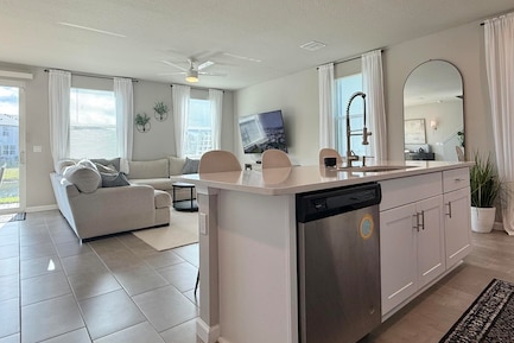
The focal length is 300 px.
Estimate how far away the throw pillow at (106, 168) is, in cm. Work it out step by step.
Endpoints: (96, 167), (117, 171)
True size ≈ 34.5 cm
Size in pixels = √((117 − 96)² + (171 − 167)²) = 21 px
Depth = focal length × true size ÷ size in pixels = 300 × 34.5 ÷ 21 = 492.9 cm
